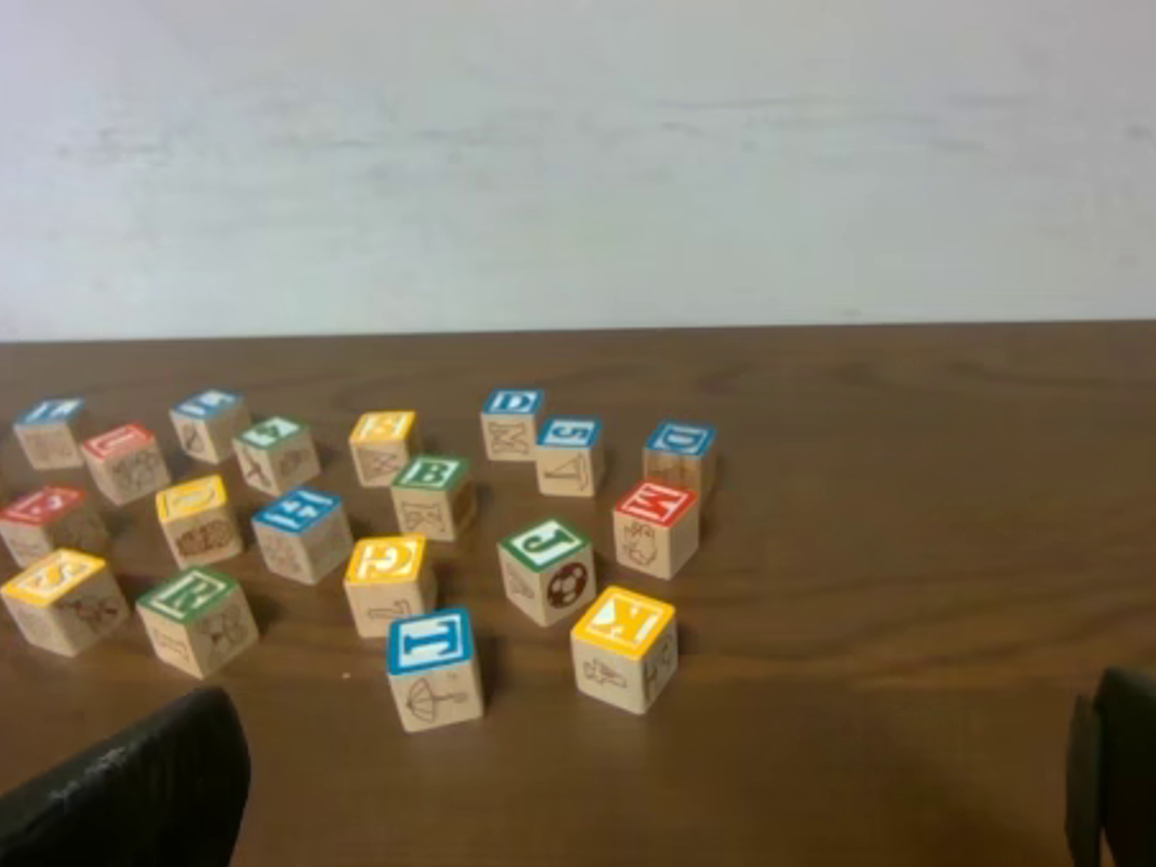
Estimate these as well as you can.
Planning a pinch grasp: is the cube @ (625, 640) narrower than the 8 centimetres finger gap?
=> yes
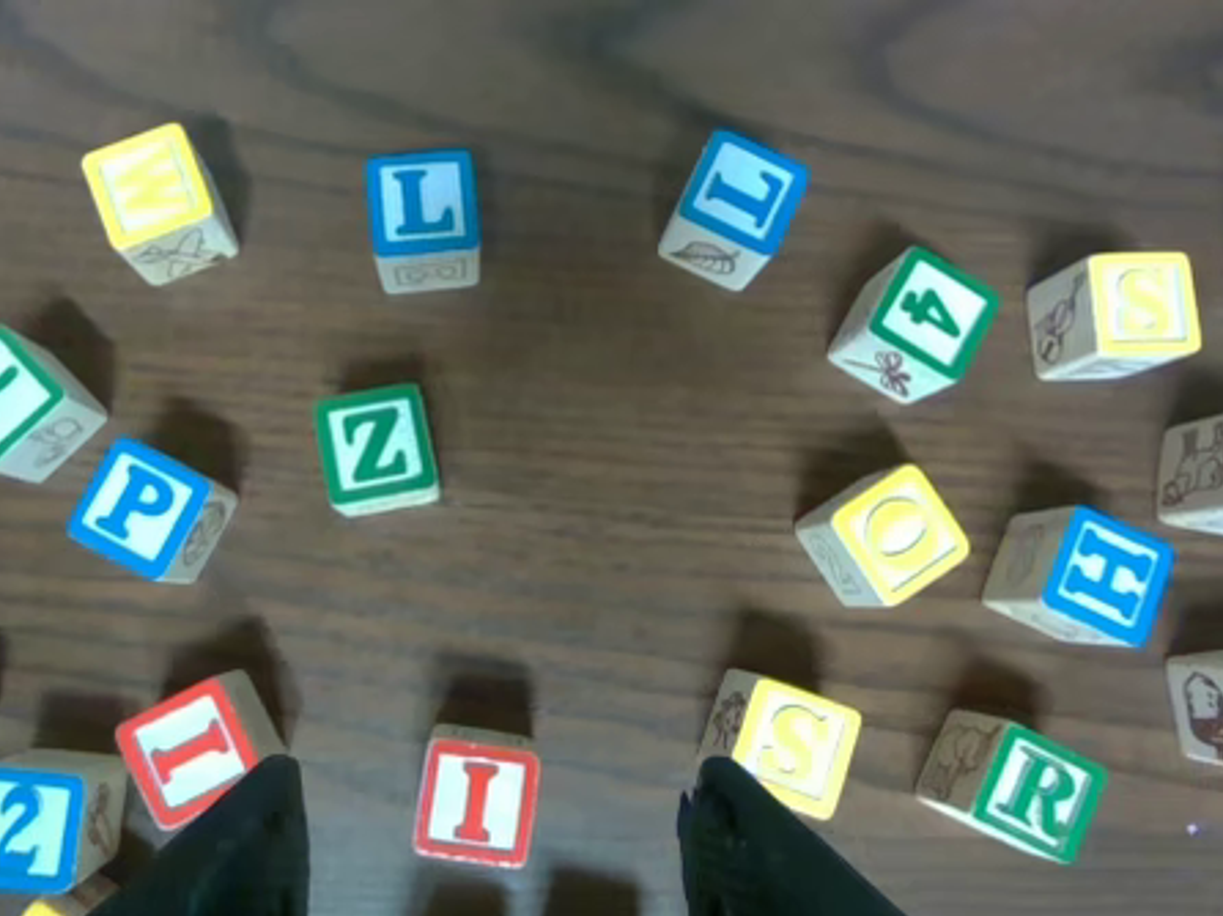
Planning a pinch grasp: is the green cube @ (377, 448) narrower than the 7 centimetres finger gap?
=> yes
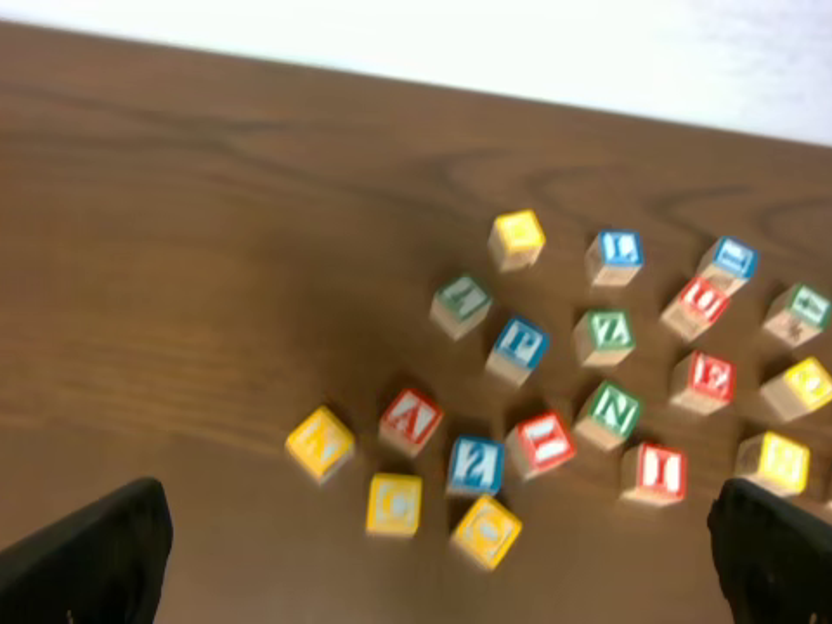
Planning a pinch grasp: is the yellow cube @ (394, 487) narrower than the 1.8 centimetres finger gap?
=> no
